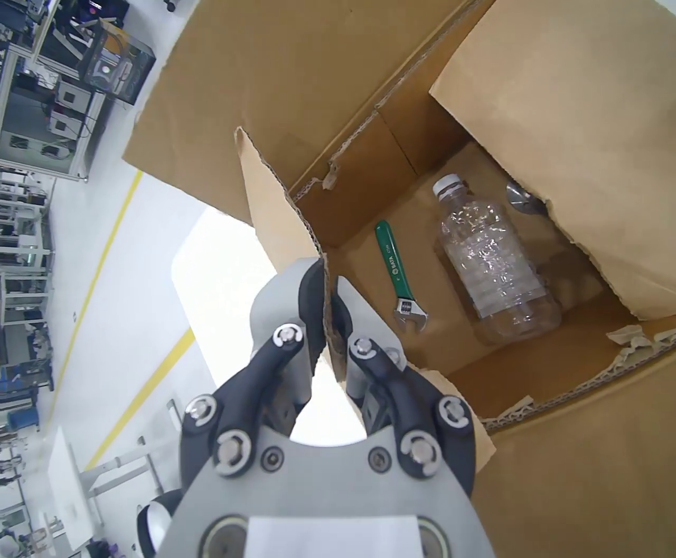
Figure out whether the bottle or the box located at x=329, y=105 is nearer the camera.
A. the bottle
B. the box

B

Tell me the actual length of the bottle.
A. 5.2 inches
B. 7.3 inches
C. 3.7 inches

B

Measure the straight-line distance from the bottle located at x=515, y=307 to the green-handled wrench located at x=407, y=308.
A. 2.3 inches
B. 3.2 inches
C. 4.7 inches
D. 6.7 inches

C

